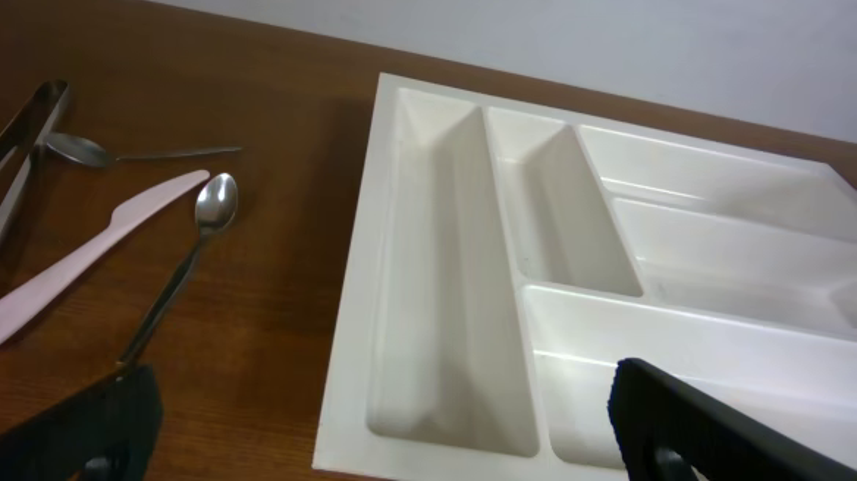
> In a vertically flipped version of this photo, is the thin metal handle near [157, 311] on the left or right?
(A) left
(B) right
(A) left
> If the gripper closed right now aiming at the thin metal handle, on which side of the thin metal handle, from the camera's view, would the gripper close, right or left?
(A) right
(B) left
(A) right
